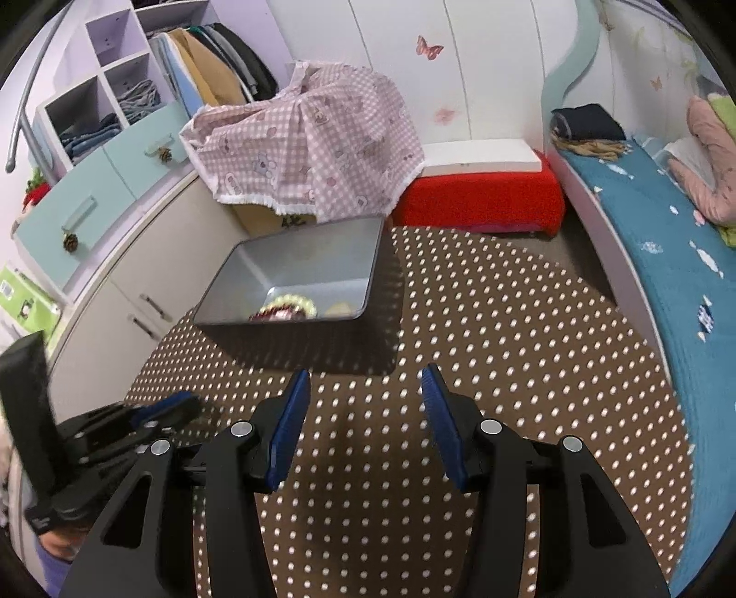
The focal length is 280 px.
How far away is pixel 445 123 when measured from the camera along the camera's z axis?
113.5 cm

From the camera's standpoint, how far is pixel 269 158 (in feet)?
2.232

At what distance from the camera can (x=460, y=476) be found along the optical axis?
0.062 meters

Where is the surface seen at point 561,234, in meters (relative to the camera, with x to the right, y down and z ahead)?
(0.968, -0.348, 1.107)

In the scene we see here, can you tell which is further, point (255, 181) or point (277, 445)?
point (255, 181)

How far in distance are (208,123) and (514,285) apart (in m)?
1.006

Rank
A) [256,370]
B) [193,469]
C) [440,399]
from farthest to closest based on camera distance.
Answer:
[256,370] > [440,399] > [193,469]

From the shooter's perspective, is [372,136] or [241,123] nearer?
[241,123]

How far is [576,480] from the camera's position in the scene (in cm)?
4.7

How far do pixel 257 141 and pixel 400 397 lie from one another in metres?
0.759

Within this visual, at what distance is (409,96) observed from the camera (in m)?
1.063

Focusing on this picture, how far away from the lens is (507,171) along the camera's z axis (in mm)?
957

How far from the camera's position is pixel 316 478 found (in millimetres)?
157

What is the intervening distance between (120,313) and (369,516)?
0.777 metres

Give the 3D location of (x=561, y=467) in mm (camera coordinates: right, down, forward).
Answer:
(53, 43, 53)

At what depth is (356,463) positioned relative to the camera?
15.8cm

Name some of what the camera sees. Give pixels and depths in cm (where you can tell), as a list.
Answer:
- white board (481, 156): 100.7 cm
- blue bed (667, 258)
- grey box (299, 267): 25.7 cm

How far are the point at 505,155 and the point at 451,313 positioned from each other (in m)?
1.131
